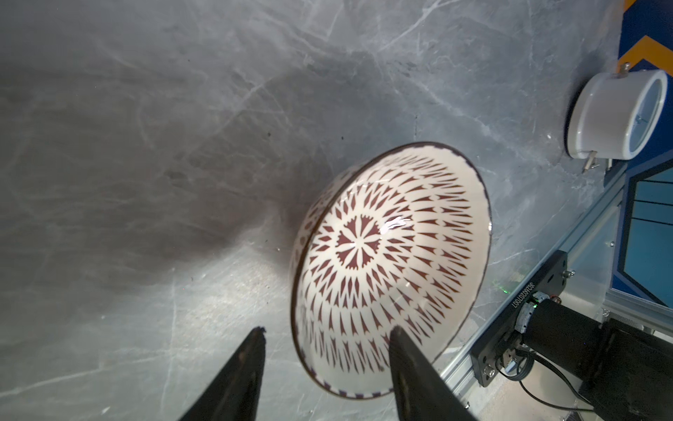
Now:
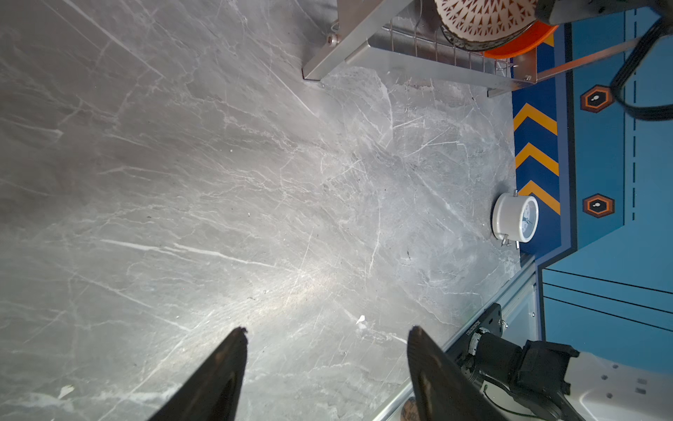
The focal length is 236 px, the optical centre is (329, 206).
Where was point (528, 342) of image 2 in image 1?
[618, 322]
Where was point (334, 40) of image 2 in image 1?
out of view
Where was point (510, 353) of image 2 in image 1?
[583, 336]
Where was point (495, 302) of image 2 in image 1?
[558, 249]
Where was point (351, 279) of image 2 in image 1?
hidden
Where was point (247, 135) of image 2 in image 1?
out of view
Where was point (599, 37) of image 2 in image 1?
out of view
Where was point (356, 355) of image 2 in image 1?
[333, 404]
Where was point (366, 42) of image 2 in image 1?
out of view
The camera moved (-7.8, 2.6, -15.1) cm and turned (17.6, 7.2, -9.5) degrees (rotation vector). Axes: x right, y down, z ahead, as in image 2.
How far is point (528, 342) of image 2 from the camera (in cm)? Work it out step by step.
Match in image 1: (618, 322)
Lens distortion: small, but non-square pixels can throw off triangulation
Depth by eye ≈ 37.4 cm
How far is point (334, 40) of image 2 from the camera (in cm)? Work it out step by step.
Match in image 1: out of view, so can't triangulate
Depth by eye ≈ 17.9 cm
